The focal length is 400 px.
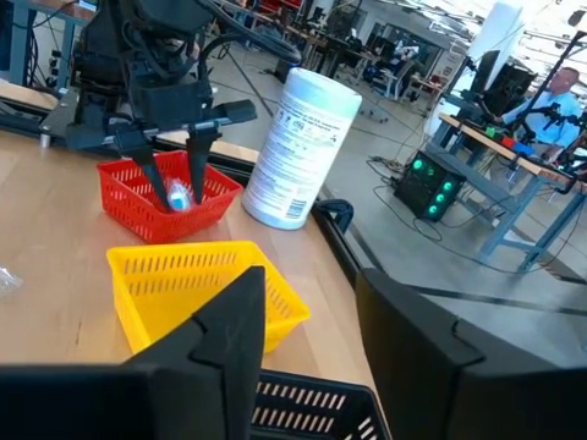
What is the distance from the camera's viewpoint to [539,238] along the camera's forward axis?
3.46 meters

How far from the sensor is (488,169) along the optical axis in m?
3.61

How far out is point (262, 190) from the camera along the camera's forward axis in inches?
22.74

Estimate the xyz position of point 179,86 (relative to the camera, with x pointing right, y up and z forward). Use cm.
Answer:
(-9.8, 11.5, 33.5)

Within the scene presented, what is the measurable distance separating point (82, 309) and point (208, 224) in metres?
0.20

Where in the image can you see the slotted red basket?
[153, 194]

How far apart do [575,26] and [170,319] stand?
15.066ft

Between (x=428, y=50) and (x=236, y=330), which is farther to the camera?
(x=428, y=50)

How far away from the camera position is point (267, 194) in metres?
0.57

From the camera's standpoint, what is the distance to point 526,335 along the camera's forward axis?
250.0 cm

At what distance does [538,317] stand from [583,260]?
221.5cm

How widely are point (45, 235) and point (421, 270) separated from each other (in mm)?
2597

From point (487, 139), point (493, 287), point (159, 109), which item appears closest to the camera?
point (159, 109)

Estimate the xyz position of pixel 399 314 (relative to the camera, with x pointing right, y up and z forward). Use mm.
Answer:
(21, -19, 79)

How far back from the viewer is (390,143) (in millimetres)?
5269

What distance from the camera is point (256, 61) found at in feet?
17.65

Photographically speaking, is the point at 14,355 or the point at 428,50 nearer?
the point at 14,355

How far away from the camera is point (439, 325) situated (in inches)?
2.85
